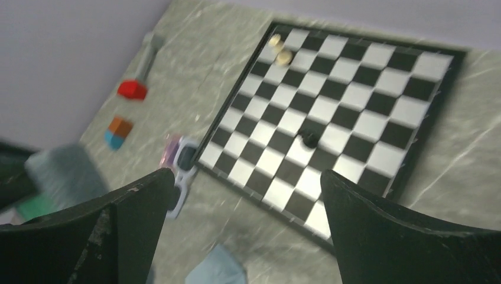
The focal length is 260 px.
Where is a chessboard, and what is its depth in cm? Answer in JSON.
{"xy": [359, 91], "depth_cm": 37.2}
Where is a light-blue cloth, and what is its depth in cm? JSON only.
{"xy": [218, 270], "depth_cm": 39.4}
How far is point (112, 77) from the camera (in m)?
0.71
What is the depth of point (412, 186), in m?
0.32
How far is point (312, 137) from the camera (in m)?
0.37
